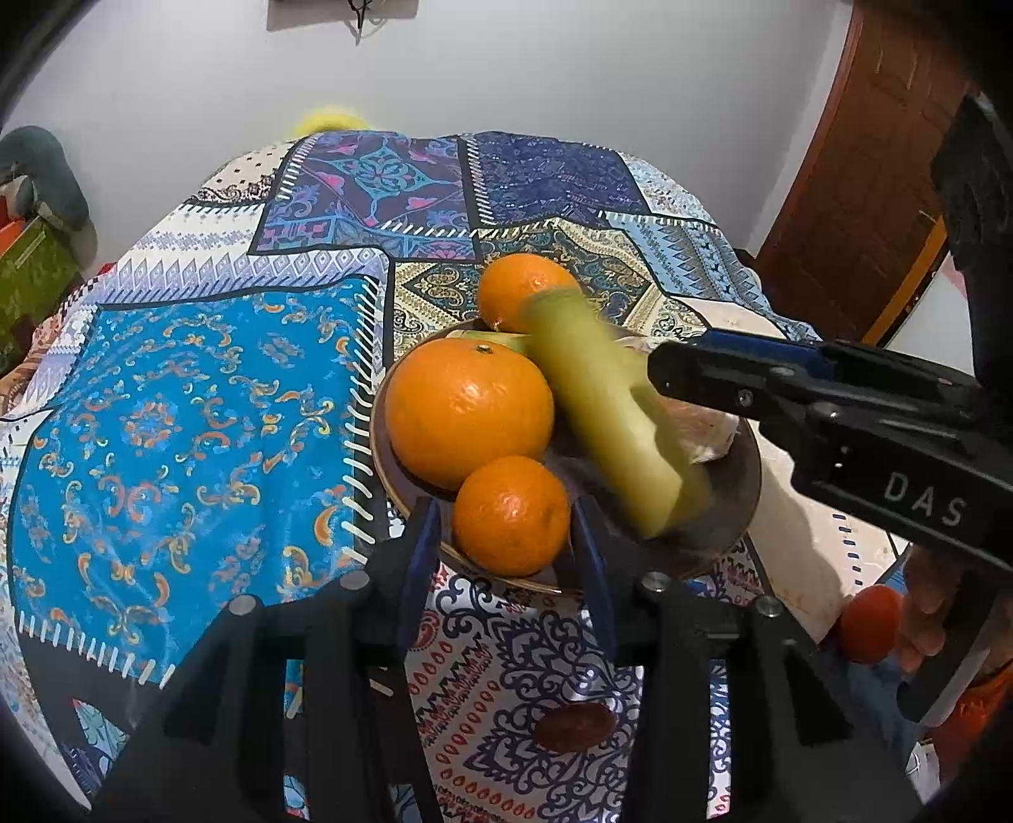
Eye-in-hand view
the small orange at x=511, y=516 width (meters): 0.034
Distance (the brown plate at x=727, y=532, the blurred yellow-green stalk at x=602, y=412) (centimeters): 7.5
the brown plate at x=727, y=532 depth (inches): 5.4
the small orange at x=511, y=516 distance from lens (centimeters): 10.0
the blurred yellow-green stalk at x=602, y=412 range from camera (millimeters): 139
